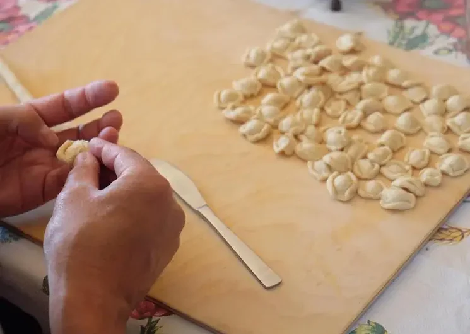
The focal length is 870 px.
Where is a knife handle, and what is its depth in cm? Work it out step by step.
Position in the image: (241, 250)
Opposite edges: (200, 207), (275, 285)
Size in the image = √((275 - 200)² + (285 - 207)²) = 108 px
True size ≈ 8.7 cm
Distance = focal length × true size / size in the image = 870 × 8.7 / 108 = 70.1 cm
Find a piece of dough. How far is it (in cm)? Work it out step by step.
Position in the image: (397, 199)
Opposite edges: (380, 196), (416, 201)
Size in the image = √((416 - 380)² + (201 - 196)²) = 36 px
True size ≈ 3.0 cm
Distance = focal length × true size / size in the image = 870 × 3.0 / 36 = 72.5 cm
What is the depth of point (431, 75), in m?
0.84
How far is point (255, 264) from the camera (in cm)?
69.5
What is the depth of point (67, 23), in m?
0.97
